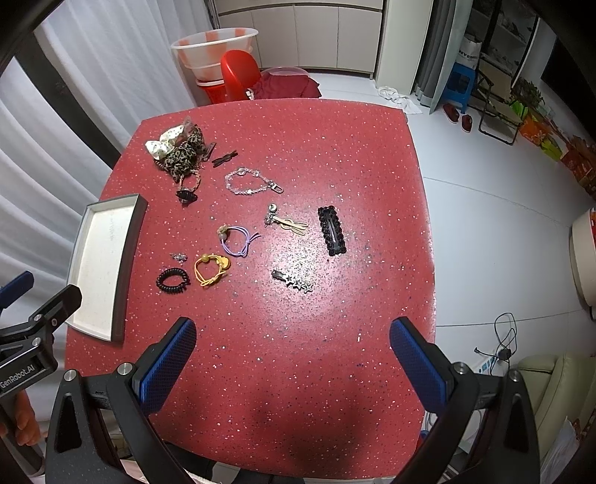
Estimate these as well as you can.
What distance is there between the star clip located at (292, 280) and the surface at (370, 357)?
=> 157 mm
From the camera, how far is the star clip located at (292, 280)?
=> 320 mm
What depth does the camera see the surface at (196, 409) at?
=> 267 mm
I need to know which of the surface at (270, 135) and the surface at (317, 320) is farther from the camera.
=> the surface at (270, 135)
From the camera, how far is the surface at (370, 357)?
=> 279 mm
Distance of the surface at (437, 147) from the lens?
=> 1081 mm
Which lies at the greater depth: the surface at (150, 317) or the surface at (122, 238)?
=> the surface at (122, 238)
